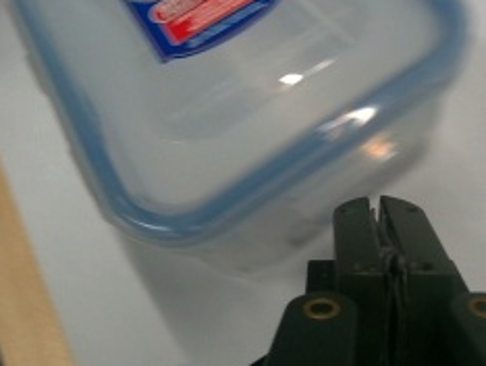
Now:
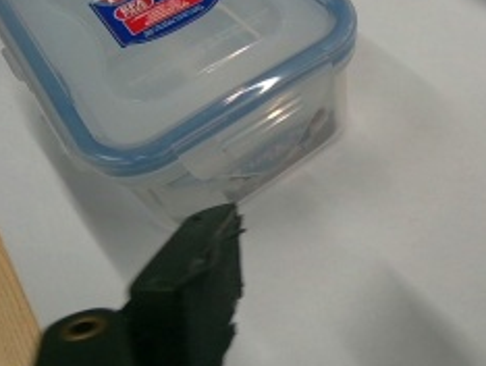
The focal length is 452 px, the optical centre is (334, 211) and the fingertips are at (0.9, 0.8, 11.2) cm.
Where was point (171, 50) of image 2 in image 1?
[226, 67]
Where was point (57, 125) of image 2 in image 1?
[86, 174]
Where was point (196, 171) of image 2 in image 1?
[263, 234]
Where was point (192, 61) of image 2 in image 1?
[256, 81]
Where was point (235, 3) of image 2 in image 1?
out of view
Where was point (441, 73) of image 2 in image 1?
out of view
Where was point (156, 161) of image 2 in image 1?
[212, 231]
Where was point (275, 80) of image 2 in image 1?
[368, 113]
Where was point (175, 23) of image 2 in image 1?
[229, 28]
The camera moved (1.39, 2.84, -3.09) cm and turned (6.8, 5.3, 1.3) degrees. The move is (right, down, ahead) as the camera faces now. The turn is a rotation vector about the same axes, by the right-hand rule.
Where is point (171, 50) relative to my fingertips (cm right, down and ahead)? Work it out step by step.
Match in image 1: (226, 67)
Lens distortion: small
With the camera's turn undone = (226, 67) rotated by (-6.8, -5.3, -1.3) degrees = (182, 124)
Shift in y = 124 − 50 = 74 px
Pixels from centre = 124 − 211 = -87 px
Depth = (focal length × move down − pixels from centre × move ahead) ÷ shift = (452 × 2.84 − (-87) × (-3.09)) ÷ 74 = (1283.68 − 268.83) ÷ 74 = 1014.85 ÷ 74 = 13.7 cm
Right of the camera = (x − centre x) × depth ÷ focal length = (171 − 334) × 13.7 ÷ 452 = -4.9 cm
Down from the camera = (y − centre y) × depth ÷ focal length = (50 − 211) × 13.7 ÷ 452 = -4.9 cm
From the fingertips = (right, down, depth) − fingertips = (-4.9, -4.9, 13.7) − (0.9, 0.8, 11.2) = (-5.8, -5.7, 2.5) cm
Between the fingers? no
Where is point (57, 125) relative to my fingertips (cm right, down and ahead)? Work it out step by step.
Match in image 1: (86, 174)
Lens distortion: small
With the camera's turn undone = (86, 174) rotated by (-6.8, -5.3, -1.3) degrees = (29, 234)
Shift in y = 234 − 125 = 109 px
Pixels from centre = 234 − 211 = 23 px
Depth = (focal length × move down − pixels from centre × move ahead) ÷ shift = (452 × 2.84 − 23 × (-3.09)) ÷ 109 = (1283.68 − (-71.07)) ÷ 109 = 1354.75 ÷ 109 = 12.4 cm
Right of the camera = (x − centre x) × depth ÷ focal length = (57 − 334) × 12.4 ÷ 452 = -7.6 cm
Down from the camera = (y − centre y) × depth ÷ focal length = (125 − 211) × 12.4 ÷ 452 = -2.4 cm
From the fingertips = (right, down, depth) − fingertips = (-7.6, -2.4, 12.4) − (0.9, 0.8, 11.2) = (-8.5, -3.2, 1.2) cm
Between the fingers? no
